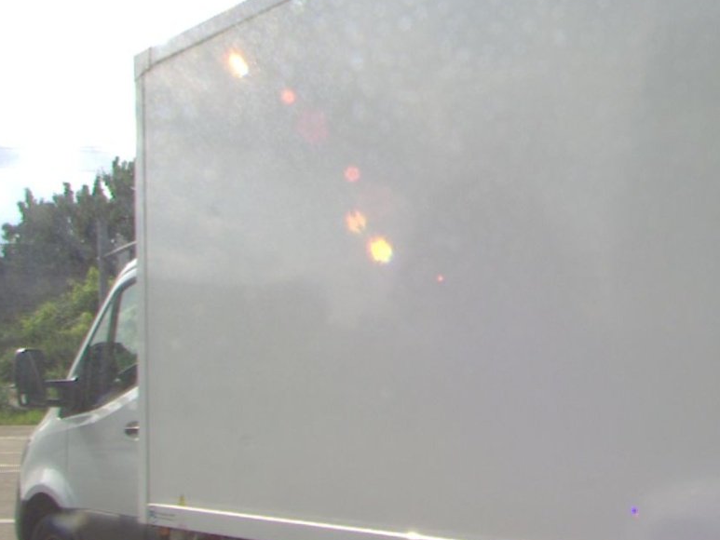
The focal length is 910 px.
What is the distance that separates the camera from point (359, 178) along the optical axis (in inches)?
139

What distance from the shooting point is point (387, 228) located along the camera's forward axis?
3.39 metres

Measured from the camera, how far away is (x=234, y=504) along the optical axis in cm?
399

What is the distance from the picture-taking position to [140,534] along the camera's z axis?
4.58 meters

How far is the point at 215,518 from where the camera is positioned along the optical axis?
4117 millimetres

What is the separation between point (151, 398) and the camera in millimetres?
4618

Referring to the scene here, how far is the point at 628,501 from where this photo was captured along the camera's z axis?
250cm
